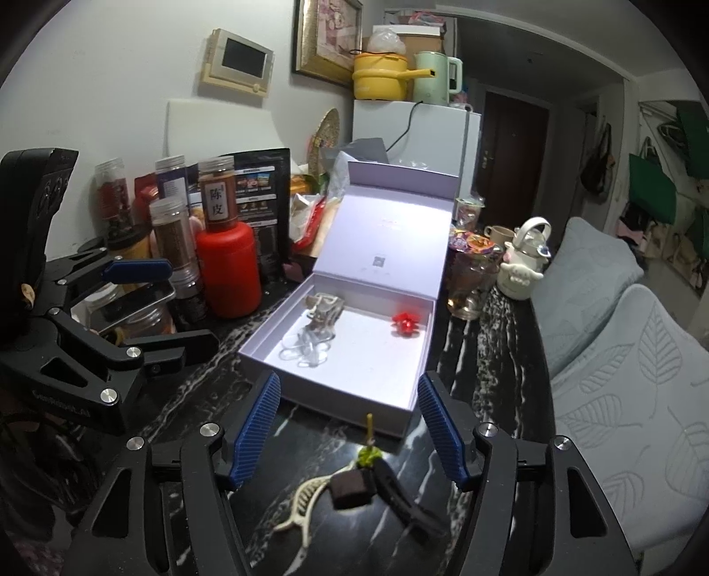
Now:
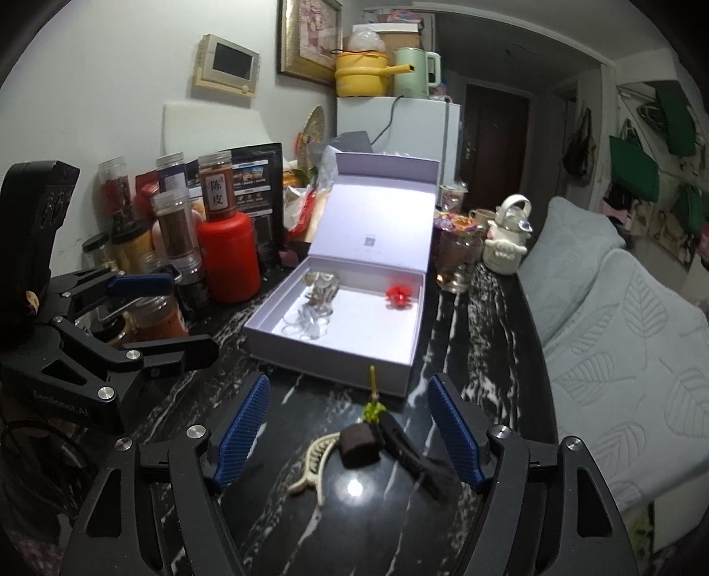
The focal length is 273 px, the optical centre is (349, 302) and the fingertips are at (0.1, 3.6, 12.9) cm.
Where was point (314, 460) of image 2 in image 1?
[302, 502]
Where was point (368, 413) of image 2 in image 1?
[362, 456]
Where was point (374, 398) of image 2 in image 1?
[370, 444]
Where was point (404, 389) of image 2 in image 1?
[403, 430]
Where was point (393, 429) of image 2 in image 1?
[387, 477]
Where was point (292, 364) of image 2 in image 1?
[287, 394]
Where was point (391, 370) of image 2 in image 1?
[390, 412]
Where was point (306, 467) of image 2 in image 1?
[294, 508]
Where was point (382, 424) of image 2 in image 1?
[376, 470]
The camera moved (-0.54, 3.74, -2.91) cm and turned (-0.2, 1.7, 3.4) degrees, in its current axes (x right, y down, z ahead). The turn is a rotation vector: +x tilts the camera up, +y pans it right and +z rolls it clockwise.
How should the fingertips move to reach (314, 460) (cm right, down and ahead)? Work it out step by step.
In image 1: (302, 502)
Lens distortion: too large to triangulate
Estimated depth ≈ 23.9 cm
Right of the camera ≈ -3.5 cm
Down from the camera ≈ 15.8 cm
Offset = (right, down, depth) − fingertips = (-3.5, 15.8, 23.9) − (0.1, 3.6, 12.9) = (-3.6, 12.2, 11.0) cm
Is that point where the fingertips would close? no
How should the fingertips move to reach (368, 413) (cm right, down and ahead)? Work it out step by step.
In image 1: (362, 456)
Lens distortion: too large to triangulate
Estimated depth ≈ 28.3 cm
Right of the camera ≈ 2.1 cm
Down from the camera ≈ 12.2 cm
Offset = (right, down, depth) − fingertips = (2.1, 12.2, 28.3) − (0.1, 3.6, 12.9) = (2.0, 8.6, 15.4) cm
Is that point where the fingertips would close? no
